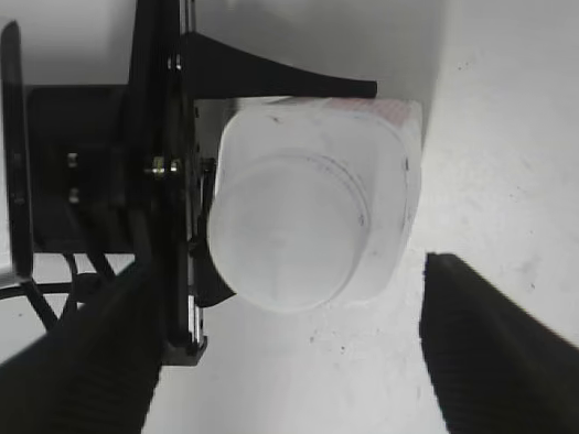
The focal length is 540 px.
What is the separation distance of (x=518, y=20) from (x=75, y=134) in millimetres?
171

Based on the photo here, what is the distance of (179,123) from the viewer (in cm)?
19.4

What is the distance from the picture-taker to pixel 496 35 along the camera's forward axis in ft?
0.698

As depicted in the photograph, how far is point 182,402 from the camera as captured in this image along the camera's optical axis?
31.5cm

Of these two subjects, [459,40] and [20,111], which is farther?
[459,40]

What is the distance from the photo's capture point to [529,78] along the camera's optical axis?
21.4cm

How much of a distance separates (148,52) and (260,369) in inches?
7.03

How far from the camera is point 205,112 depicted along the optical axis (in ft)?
0.832

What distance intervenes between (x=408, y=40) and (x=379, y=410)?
183 millimetres

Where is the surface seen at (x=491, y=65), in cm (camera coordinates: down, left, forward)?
(-6.2, -8.2, 21.7)

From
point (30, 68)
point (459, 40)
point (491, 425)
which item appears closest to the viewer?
point (491, 425)

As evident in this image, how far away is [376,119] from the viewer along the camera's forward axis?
0.138 metres

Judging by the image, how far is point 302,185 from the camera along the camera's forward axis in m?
0.120

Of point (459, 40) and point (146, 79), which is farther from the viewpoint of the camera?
point (459, 40)

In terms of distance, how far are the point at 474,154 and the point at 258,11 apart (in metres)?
0.114

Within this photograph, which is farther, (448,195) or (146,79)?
(448,195)

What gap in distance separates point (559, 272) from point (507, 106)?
0.076m

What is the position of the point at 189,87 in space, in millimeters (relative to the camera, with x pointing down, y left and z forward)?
(-43, 34, 180)

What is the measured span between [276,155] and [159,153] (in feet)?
0.222

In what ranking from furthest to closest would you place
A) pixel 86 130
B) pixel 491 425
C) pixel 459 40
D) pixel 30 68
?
pixel 30 68, pixel 459 40, pixel 86 130, pixel 491 425

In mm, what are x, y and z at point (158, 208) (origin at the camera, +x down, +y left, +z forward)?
(-3, 46, 193)

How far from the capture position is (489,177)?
0.231 m

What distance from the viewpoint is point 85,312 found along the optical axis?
0.094m
